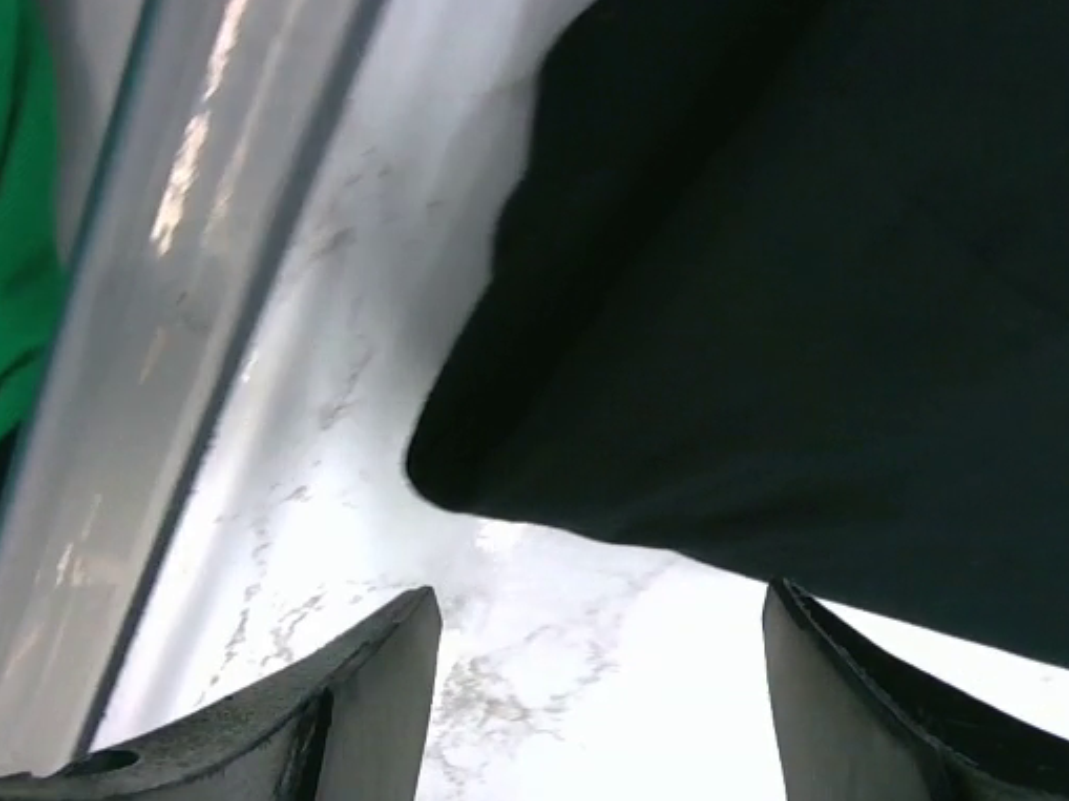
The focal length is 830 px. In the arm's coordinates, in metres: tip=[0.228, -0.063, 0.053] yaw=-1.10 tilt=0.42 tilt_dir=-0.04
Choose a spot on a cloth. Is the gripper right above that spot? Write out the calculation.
Cloth: pixel (872, 307)
Where the gripper would land: (561, 508)
Error right in the picture ~ 0.068 m
Error up in the picture ~ 0.041 m
Picture right, in the arm's axes = (cos(yaw), sin(yaw)) = (cos(-1.10), sin(-1.10)) = (0.454, -0.891)
Picture up, in the arm's axes = (-sin(yaw), cos(yaw)) = (0.891, 0.454)
Move = error right * picture right + error up * picture up = 0.068 * (0.454, -0.891) + 0.041 * (0.891, 0.454) = (0.067, -0.042) m
Goal = tip + move = (0.228, -0.063) + (0.067, -0.042) = (0.295, -0.105) m
Distance to move = sqrt(0.067**2 + (-0.042)**2) = 0.079 m
Lined up (within 0.02 m)? 0.079 >= 0.02, so no
